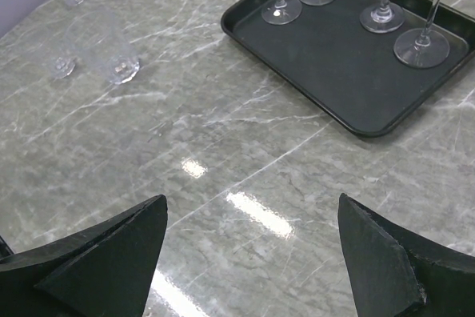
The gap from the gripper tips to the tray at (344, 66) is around 371 millimetres.
